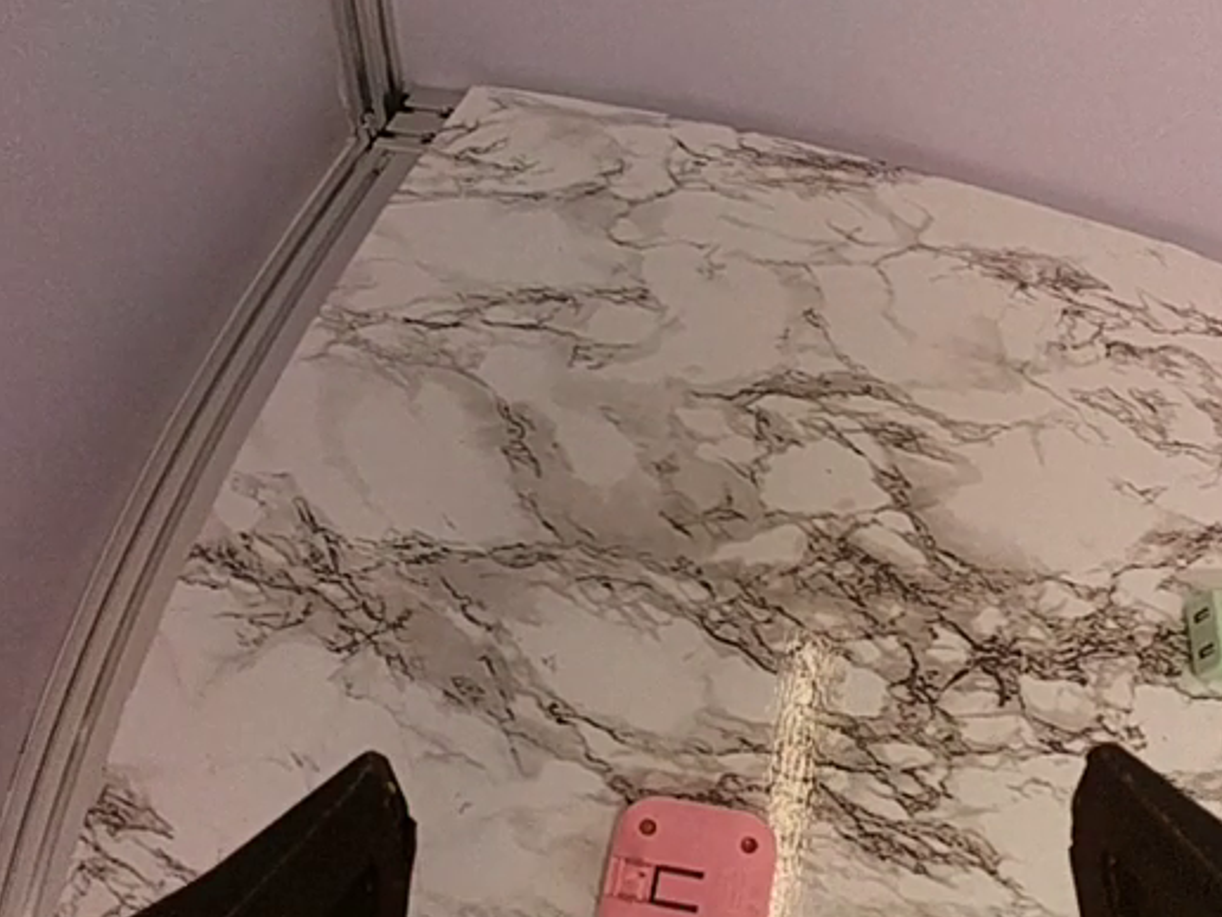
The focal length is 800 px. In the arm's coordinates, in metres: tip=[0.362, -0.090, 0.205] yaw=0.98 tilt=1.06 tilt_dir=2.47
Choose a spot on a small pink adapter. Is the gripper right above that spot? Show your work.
Small pink adapter: pixel (687, 877)
Going straight down, the gripper lands at: (668, 860)
Offset right in the picture ≈ 0.006 m
Offset up in the picture ≈ -0.006 m
Picture right, in the arm's axes = (cos(yaw), sin(yaw)) = (cos(0.98), sin(0.98)) = (0.557, 0.830)
Picture up, in the arm's axes = (-sin(yaw), cos(yaw)) = (-0.830, 0.557)
Move = offset right × picture right + offset up × picture up = 0.006 × (0.557, 0.830) + (-0.006) × (-0.830, 0.557) = (0.008, 0.002) m
New position = tip + move = (0.362, -0.090) + (0.008, 0.002) = (0.370, -0.088) m
Distance to move = √(0.008² + 0.002²) = 0.008 m
Lined up (within 0.02 m)? 0.008 < 0.02, so yes
